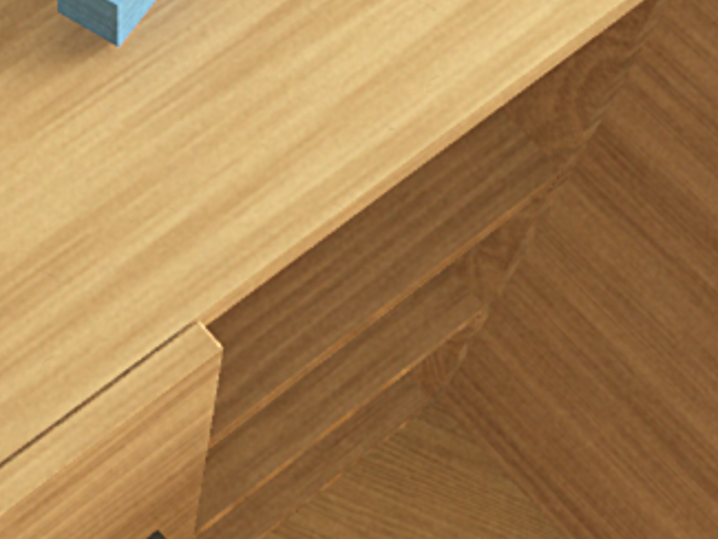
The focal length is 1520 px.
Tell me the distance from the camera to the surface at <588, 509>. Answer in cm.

about 105 centimetres

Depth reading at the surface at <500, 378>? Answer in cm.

about 103 centimetres

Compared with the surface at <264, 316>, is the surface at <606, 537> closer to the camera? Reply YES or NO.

NO

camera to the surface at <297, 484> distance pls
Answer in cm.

about 108 centimetres

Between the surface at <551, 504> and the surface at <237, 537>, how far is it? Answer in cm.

about 22 centimetres

